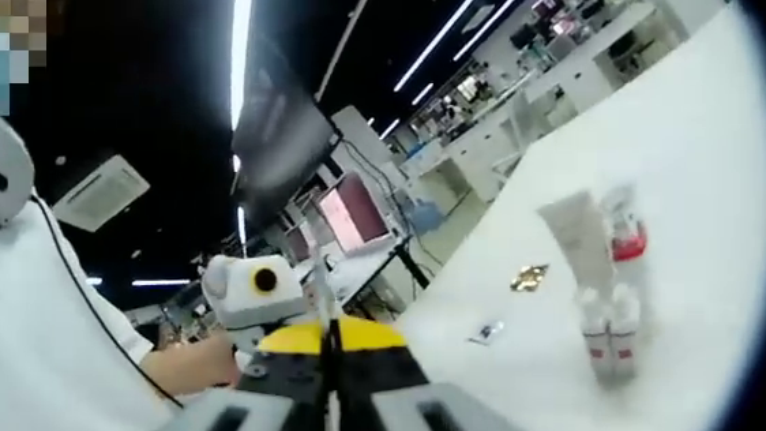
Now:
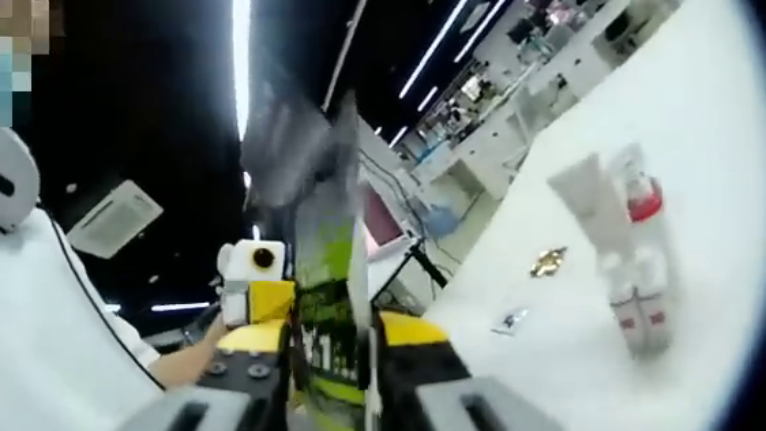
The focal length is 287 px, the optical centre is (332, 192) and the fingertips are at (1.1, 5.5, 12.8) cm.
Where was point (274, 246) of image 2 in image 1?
[277, 264]
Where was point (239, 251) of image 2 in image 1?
[238, 272]
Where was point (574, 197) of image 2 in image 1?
[560, 227]
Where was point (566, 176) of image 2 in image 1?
[553, 208]
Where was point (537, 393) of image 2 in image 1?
[506, 406]
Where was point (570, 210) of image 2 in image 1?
[554, 237]
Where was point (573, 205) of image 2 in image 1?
[558, 234]
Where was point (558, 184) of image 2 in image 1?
[545, 214]
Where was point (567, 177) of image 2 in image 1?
[555, 209]
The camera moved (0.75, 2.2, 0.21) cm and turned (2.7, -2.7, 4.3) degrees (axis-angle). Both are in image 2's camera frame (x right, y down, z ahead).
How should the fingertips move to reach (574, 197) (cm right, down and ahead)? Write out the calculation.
In image 1: (560, 227)
Lens distortion: too large to triangulate
Depth ≈ 17.9 cm
Right of the camera ≈ 20.6 cm
Down from the camera ≈ 0.4 cm
Offset = (right, down, depth) - fingertips = (20.6, 0.4, 17.9) - (1.1, 5.5, 12.8) = (19.5, -5.1, 5.1) cm
If I closed now, would that point be between the fingertips? no
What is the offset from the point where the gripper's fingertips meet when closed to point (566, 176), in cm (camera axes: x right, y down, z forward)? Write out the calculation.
In image 1: (553, 208)
Lens distortion: too large to triangulate
Depth ≈ 17.9 cm
Right of the camera ≈ 19.4 cm
Down from the camera ≈ -1.3 cm
Offset = (right, down, depth) - fingertips = (19.4, -1.3, 17.9) - (1.1, 5.5, 12.8) = (18.3, -6.8, 5.1) cm
If I closed now, would that point be between the fingertips? no
